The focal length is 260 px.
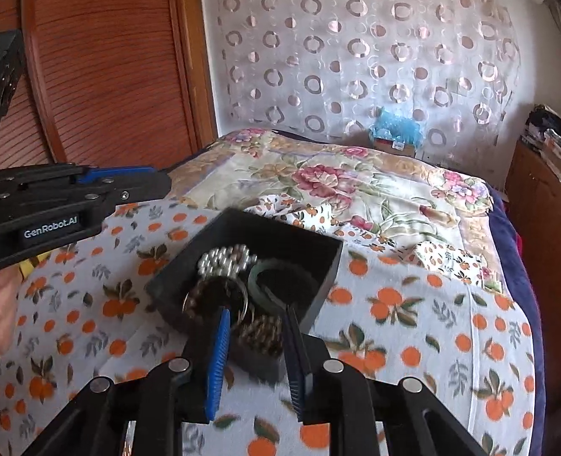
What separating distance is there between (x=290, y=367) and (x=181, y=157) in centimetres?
130.1

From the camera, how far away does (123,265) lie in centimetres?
28.6

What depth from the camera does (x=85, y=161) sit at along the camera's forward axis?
71.6 centimetres

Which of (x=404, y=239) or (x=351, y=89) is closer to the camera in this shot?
(x=404, y=239)

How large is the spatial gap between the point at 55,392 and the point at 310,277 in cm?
29.3

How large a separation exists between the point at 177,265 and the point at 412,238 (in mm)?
719

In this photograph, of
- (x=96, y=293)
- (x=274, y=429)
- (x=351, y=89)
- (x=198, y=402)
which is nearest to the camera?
(x=198, y=402)

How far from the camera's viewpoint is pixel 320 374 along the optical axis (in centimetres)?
7.4

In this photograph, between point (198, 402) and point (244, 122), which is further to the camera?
point (244, 122)

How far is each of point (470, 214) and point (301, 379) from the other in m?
1.102

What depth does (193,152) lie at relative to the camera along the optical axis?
127.7 centimetres

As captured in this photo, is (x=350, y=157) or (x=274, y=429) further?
(x=350, y=157)

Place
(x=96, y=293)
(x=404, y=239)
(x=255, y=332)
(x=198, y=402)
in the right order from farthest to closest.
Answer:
(x=404, y=239) → (x=96, y=293) → (x=255, y=332) → (x=198, y=402)

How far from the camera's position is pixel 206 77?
1.893m

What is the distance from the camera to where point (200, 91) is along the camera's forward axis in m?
1.866

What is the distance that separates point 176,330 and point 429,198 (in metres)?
1.026

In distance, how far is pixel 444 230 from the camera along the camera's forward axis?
2.542ft

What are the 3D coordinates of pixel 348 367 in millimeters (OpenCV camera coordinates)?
(23, 45, 76)

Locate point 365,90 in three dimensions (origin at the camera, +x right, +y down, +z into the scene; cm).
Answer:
(62.4, -99.1, 162.9)

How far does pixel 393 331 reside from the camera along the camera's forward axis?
0.216 meters

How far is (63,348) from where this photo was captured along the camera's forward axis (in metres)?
0.186

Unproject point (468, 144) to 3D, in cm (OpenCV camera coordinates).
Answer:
(135.7, -62.3, 145.8)

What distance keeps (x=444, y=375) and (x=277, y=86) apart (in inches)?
81.62
